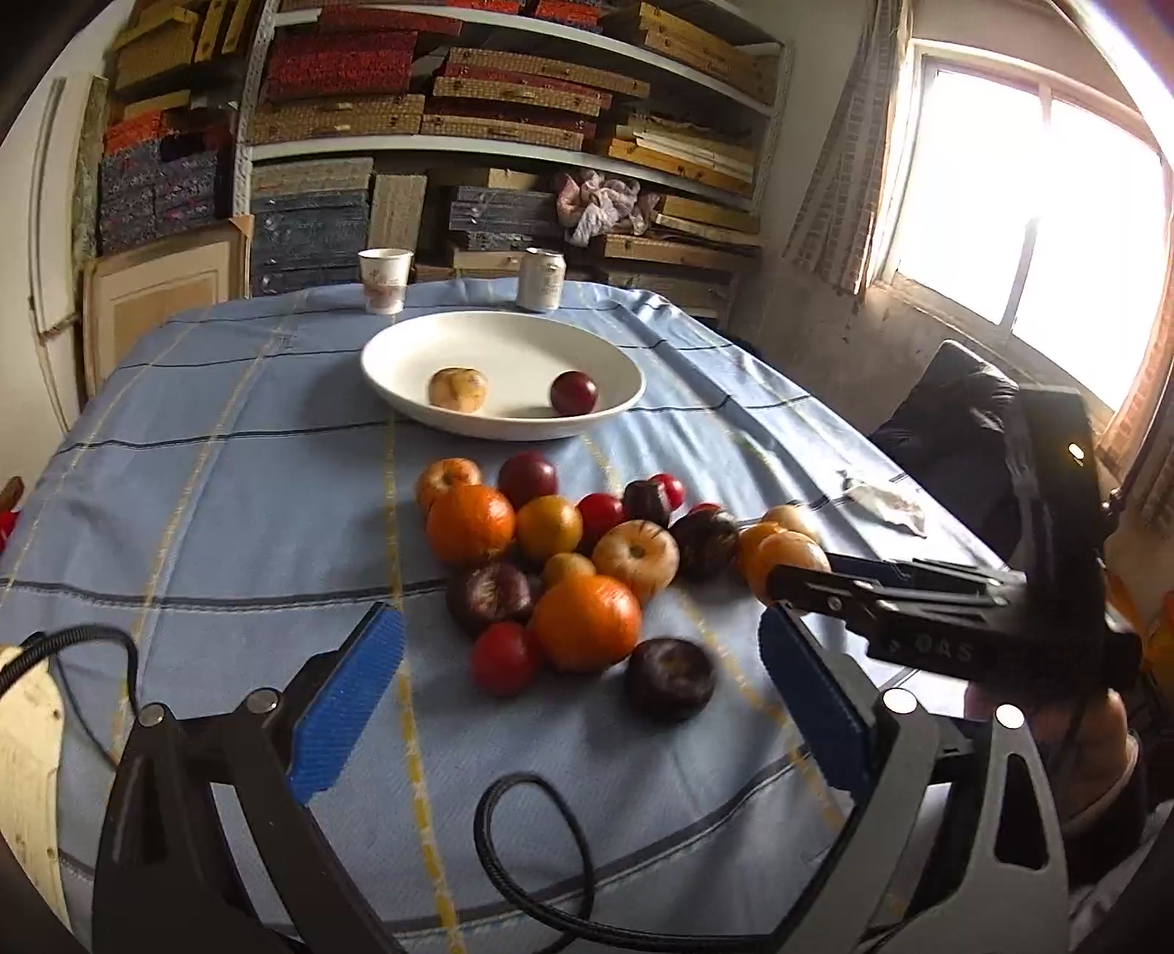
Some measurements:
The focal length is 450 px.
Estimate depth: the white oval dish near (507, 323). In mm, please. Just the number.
484
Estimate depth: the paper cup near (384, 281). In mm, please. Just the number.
505
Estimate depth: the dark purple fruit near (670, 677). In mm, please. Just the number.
176
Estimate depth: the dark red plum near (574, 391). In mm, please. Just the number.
349
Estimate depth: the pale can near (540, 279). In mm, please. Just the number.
595
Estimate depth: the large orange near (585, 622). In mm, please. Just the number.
177
